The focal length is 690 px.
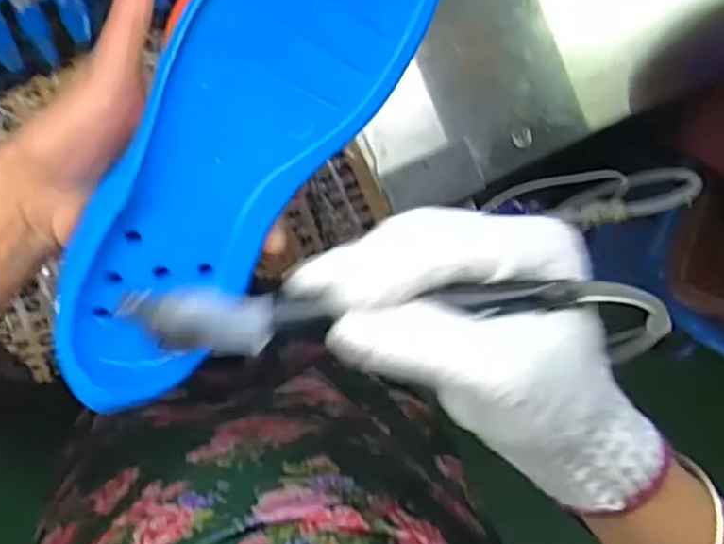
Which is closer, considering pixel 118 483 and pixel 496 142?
pixel 118 483

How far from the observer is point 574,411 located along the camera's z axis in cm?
26.0

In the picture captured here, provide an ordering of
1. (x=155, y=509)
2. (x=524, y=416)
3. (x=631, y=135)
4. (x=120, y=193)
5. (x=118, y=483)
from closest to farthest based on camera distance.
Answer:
1. (x=524, y=416)
2. (x=120, y=193)
3. (x=155, y=509)
4. (x=118, y=483)
5. (x=631, y=135)

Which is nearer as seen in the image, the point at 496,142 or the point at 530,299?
the point at 530,299

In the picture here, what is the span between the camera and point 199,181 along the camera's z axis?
0.296 meters

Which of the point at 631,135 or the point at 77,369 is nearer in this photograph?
the point at 77,369

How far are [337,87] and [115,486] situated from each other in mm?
311

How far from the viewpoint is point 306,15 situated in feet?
0.924

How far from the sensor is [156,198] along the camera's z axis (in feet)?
0.967

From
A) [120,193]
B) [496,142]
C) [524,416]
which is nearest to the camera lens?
[524,416]

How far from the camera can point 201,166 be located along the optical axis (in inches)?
11.56

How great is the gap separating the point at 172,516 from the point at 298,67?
0.249 meters

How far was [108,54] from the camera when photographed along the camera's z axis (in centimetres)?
27.6

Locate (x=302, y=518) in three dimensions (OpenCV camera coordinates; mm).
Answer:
(-31, 125, 365)

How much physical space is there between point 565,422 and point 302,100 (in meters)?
0.166

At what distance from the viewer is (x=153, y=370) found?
1.010 ft

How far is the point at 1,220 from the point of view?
28.8cm

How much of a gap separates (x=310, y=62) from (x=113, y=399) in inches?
6.72

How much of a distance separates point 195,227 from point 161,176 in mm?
27

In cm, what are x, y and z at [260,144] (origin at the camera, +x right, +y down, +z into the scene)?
(-4.5, -5.6, 29.5)

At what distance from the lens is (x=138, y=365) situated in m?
0.306

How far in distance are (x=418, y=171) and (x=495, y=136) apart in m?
0.075

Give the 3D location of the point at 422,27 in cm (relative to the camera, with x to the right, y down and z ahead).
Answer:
(2.6, -10.4, 28.8)
